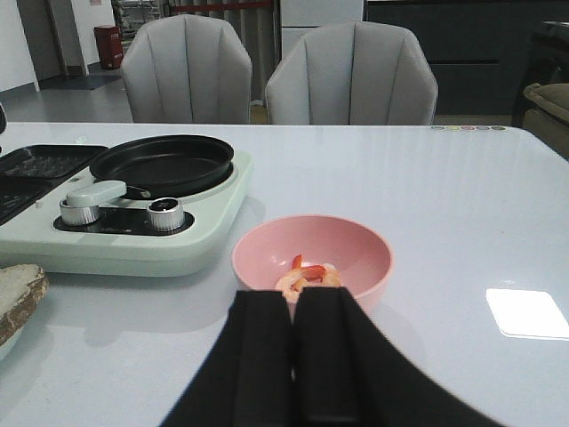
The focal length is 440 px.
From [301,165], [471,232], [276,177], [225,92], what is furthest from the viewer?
[225,92]

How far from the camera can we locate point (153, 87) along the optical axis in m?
1.684

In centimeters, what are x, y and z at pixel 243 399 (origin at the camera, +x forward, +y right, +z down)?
(7.5, -0.7, 3.4)

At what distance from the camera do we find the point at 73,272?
0.403m

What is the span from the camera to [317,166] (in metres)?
0.685

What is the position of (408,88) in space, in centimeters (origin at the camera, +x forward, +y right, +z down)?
(119.2, 34.2, -31.1)

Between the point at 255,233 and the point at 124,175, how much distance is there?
222 millimetres

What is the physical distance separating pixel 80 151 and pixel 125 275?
0.953ft

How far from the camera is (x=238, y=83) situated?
1.662 m

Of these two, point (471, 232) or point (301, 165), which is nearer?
point (471, 232)

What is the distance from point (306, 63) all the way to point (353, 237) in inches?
38.63

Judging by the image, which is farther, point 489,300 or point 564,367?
point 489,300

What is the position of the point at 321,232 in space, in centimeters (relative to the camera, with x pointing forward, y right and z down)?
(41.5, 3.7, 2.8)

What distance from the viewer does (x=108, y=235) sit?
1.285 ft

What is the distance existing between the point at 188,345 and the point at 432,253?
0.264 m

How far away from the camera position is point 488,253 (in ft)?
1.504

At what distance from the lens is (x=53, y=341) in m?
0.358

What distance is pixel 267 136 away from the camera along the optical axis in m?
0.829

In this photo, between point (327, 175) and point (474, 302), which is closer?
point (474, 302)

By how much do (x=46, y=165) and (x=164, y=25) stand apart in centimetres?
129.0

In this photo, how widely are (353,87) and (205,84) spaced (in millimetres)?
687

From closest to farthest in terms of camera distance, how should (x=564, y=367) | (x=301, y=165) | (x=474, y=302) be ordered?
1. (x=564, y=367)
2. (x=474, y=302)
3. (x=301, y=165)

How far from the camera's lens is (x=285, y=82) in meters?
1.253
